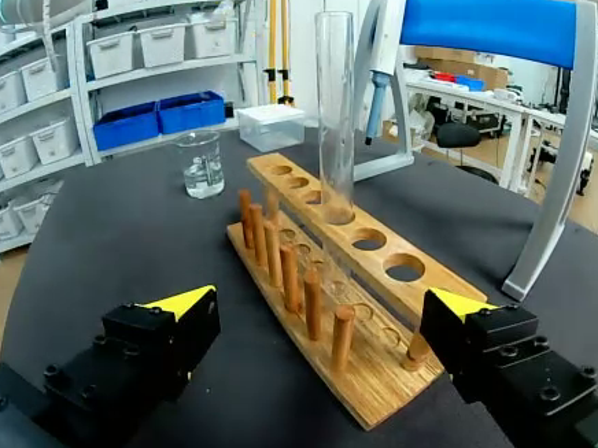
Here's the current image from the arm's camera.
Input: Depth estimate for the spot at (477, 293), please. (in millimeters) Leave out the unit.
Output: 111
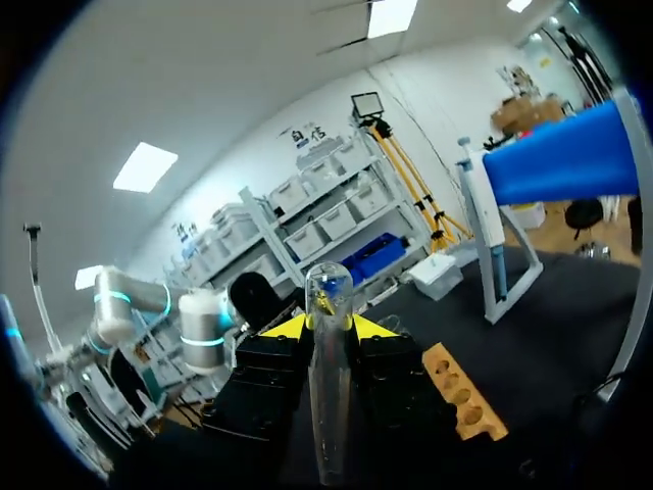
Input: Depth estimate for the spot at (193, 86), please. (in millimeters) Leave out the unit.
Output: 1171
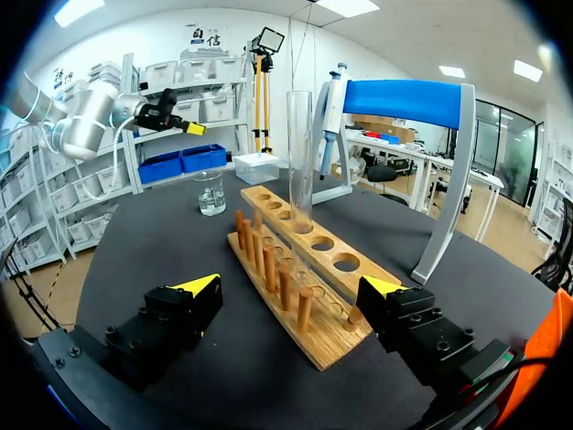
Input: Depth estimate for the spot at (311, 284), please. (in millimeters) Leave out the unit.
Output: 211
